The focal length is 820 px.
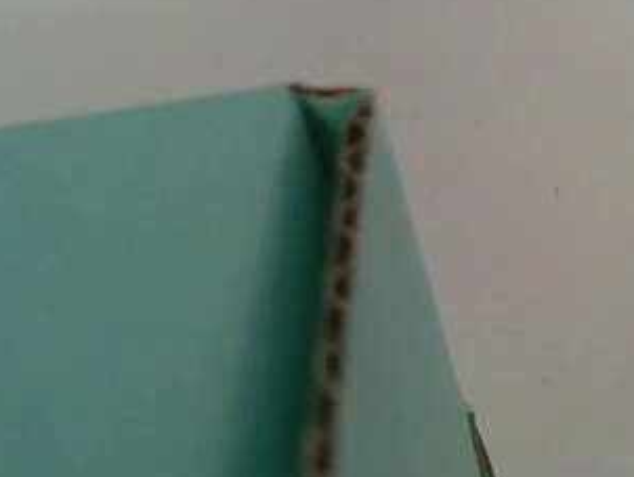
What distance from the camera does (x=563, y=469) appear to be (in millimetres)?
201

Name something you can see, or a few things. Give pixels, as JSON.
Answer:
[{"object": "teal wall", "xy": [38, 446]}]

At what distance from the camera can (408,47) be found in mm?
262

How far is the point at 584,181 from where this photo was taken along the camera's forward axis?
229 mm

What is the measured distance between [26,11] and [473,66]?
0.161 metres

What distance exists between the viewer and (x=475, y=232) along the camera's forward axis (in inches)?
9.14

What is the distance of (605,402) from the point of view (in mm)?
204

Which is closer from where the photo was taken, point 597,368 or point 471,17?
point 597,368

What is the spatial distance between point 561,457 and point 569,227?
64 mm

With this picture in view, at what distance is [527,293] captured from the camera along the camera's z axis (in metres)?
0.221

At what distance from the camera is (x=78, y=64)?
0.294 metres

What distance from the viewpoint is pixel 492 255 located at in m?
0.228

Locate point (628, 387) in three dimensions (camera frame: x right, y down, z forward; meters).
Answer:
(0.081, 0.039, 0.204)

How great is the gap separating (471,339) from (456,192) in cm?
4.5

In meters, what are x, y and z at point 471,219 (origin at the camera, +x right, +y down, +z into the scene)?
(0.045, -0.006, 0.234)

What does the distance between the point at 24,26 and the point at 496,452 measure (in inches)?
8.62

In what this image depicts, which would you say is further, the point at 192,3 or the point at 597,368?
the point at 192,3
